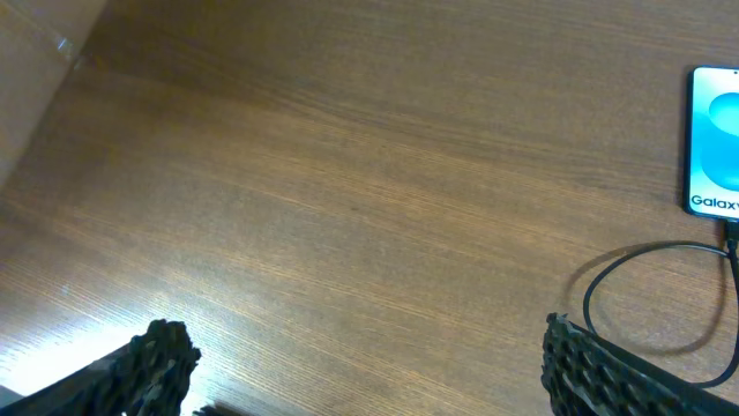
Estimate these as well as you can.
How big is the gap between the gripper tips and the phone in cm? A rough figure will do. Reply in plain English.
=> The phone is located 43 centimeters from the end effector's fingertips.
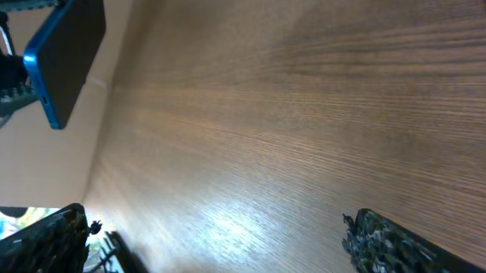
How big is the gap between the gripper tips and the phone in cm? A rough figure will do. Reply in plain English.
=> The phone is located 18 centimeters from the end effector's fingertips.
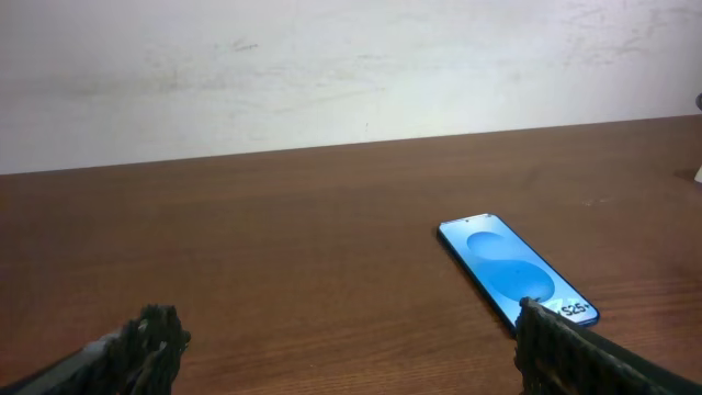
How big is the gap between the gripper tips and the phone in cm? A rough figure will do. Reply in plain English.
=> The phone is located 28 centimeters from the end effector's fingertips.
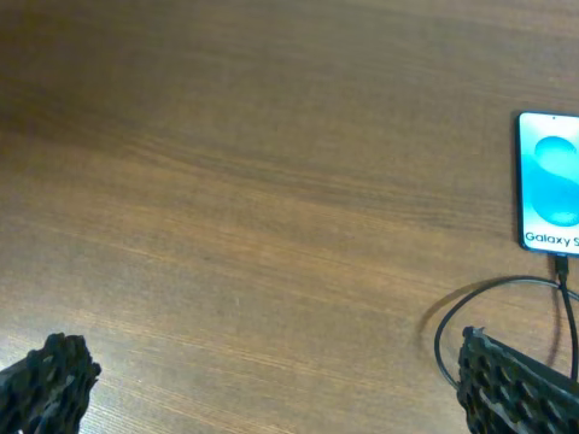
How big is the gap between the gripper tips and the phone in cm? A rough figure will do. Reply in plain English.
=> The phone is located 41 centimeters from the end effector's fingertips.
